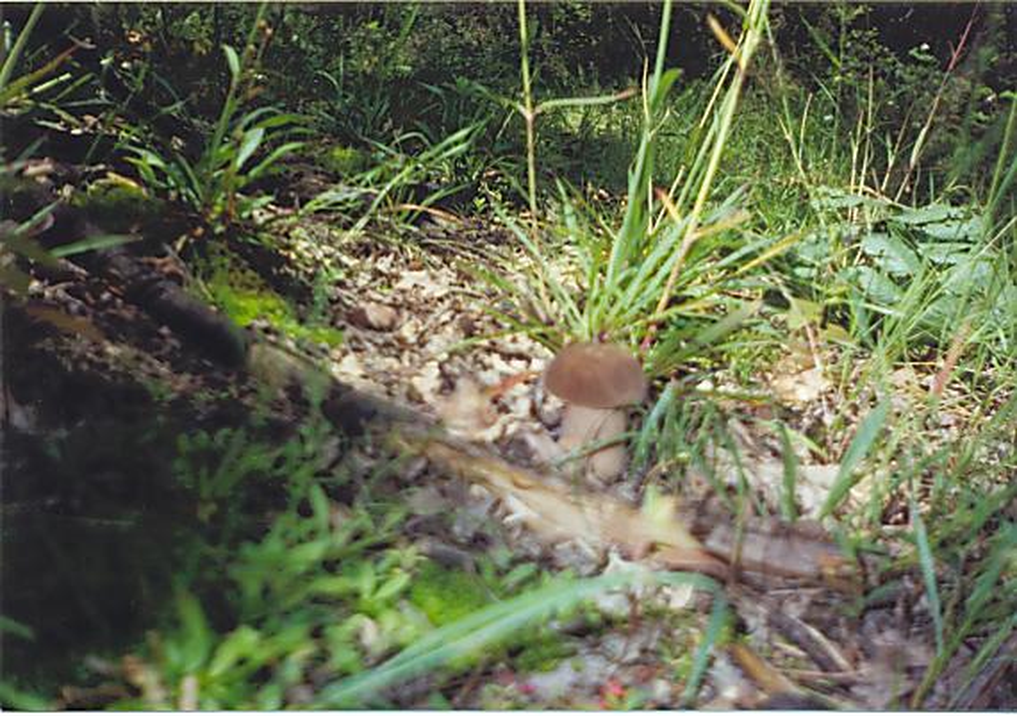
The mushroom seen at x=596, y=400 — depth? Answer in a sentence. The camera is 1.29 m from the mushroom seen at x=596, y=400.
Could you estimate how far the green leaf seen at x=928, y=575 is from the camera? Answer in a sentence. It's about 1.20 m away.
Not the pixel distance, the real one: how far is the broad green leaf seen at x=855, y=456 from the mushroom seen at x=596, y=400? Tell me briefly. roughly 0.24 m
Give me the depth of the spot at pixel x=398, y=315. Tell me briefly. 1.51 m from the camera.
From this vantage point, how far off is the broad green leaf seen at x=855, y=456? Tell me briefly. Depth: 1.32 m.
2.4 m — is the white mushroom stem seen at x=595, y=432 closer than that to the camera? yes
